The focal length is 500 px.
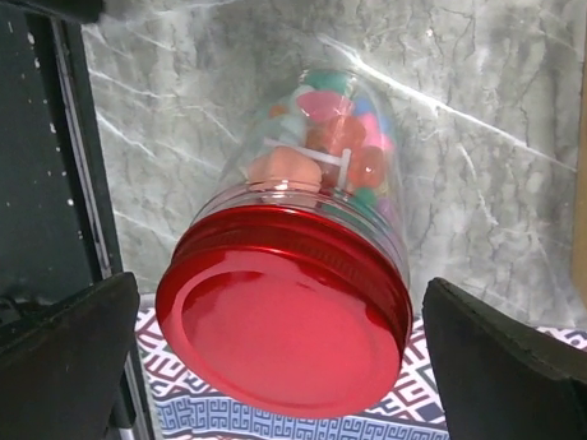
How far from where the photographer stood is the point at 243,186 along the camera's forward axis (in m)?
0.136

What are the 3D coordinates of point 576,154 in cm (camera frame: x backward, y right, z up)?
(-21.5, 12.2, 2.8)

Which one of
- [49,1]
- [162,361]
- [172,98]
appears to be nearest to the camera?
[49,1]

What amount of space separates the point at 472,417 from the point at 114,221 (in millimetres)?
218

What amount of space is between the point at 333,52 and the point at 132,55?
88 mm

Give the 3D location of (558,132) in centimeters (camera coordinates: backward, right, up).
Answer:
(-21.1, 11.2, 3.7)

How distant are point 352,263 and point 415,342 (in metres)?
0.185

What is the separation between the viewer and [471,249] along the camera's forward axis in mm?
247

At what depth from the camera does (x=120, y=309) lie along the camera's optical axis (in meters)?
0.138

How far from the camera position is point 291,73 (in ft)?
0.703

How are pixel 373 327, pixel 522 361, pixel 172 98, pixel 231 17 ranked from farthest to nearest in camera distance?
pixel 172 98 > pixel 231 17 > pixel 373 327 > pixel 522 361

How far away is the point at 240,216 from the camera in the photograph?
12.2 cm

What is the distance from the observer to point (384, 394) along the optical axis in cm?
13.2

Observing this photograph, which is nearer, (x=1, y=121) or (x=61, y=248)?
(x=1, y=121)

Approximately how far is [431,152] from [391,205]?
79 millimetres

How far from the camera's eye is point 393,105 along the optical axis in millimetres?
215

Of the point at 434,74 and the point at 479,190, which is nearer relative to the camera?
the point at 434,74

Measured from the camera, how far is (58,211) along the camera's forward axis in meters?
0.270

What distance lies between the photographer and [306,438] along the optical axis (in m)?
0.344

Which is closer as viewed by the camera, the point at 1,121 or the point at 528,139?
the point at 528,139

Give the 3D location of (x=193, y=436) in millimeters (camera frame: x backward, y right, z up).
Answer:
(-364, -73, -159)

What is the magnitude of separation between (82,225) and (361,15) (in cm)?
18.3

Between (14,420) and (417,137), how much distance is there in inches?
7.24
